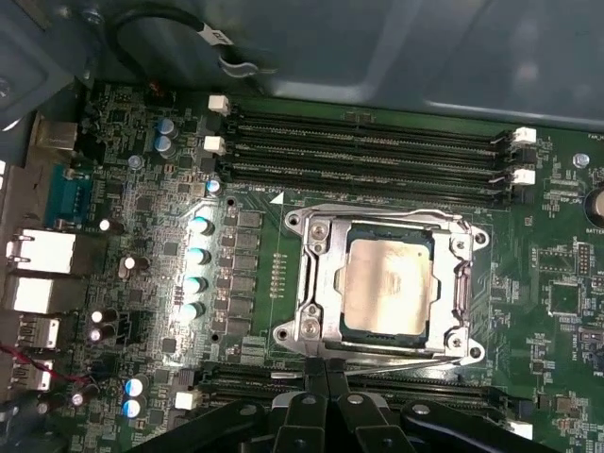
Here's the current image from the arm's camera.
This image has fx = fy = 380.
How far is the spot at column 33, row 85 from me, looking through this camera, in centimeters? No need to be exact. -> 13 centimeters.
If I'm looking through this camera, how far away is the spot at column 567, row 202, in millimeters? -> 191 millimeters.
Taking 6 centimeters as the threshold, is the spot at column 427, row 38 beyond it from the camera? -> Yes.
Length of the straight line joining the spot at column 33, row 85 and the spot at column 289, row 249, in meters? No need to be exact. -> 0.12 meters.
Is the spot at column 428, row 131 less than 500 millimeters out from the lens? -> Yes.
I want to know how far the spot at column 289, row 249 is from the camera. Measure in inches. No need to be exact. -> 7 inches.
